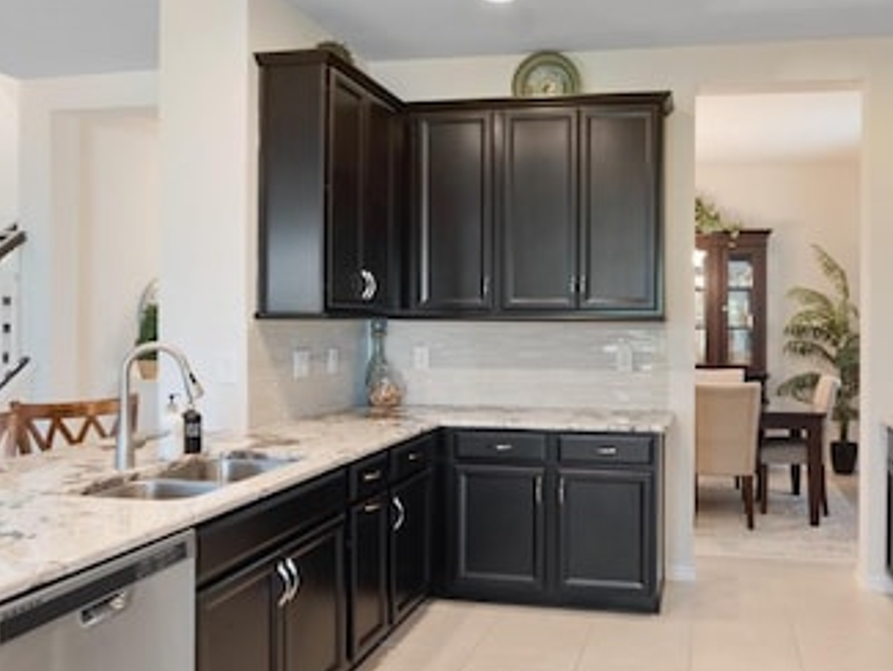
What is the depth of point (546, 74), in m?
4.28
